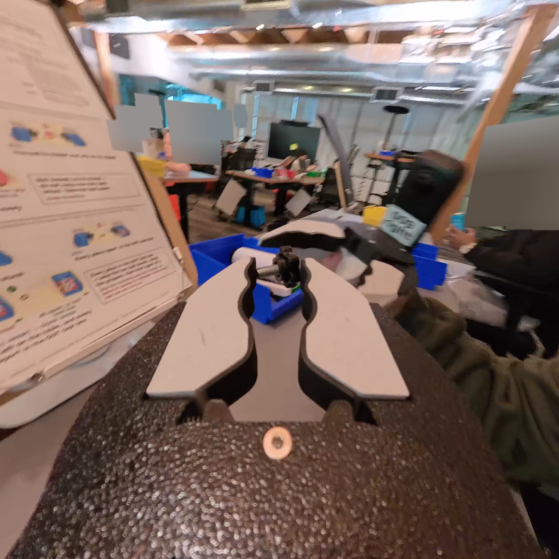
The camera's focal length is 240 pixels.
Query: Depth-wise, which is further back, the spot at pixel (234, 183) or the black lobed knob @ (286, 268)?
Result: The spot at pixel (234, 183).
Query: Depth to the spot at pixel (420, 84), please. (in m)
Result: Around 4.854 metres.
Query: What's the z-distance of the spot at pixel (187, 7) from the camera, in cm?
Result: Around 338.5 centimetres.
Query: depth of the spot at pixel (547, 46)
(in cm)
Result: Around 257.7 centimetres.
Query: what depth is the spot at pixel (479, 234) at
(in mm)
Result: Around 1355 millimetres.
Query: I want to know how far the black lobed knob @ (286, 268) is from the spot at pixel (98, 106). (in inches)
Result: Around 17.0 inches.
